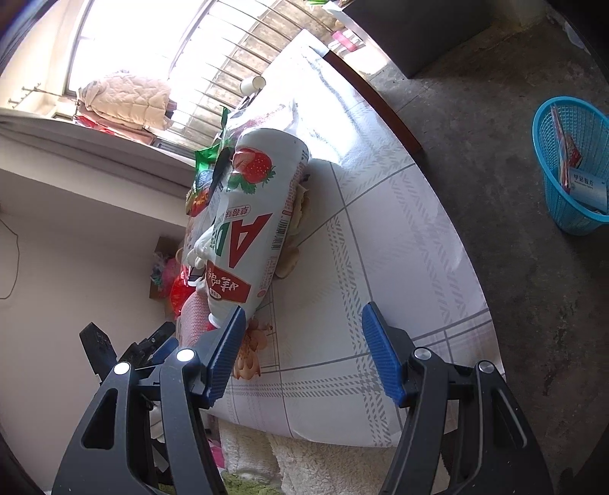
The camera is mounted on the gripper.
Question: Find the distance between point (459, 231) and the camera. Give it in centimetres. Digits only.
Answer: 50.5

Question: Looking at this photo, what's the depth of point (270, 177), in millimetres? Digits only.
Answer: 168

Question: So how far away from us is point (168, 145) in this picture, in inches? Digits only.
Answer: 60.5

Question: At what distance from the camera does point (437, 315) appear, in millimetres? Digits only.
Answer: 92

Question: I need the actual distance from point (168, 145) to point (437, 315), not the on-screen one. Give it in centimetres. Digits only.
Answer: 206.1

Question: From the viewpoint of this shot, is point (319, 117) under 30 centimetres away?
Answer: yes

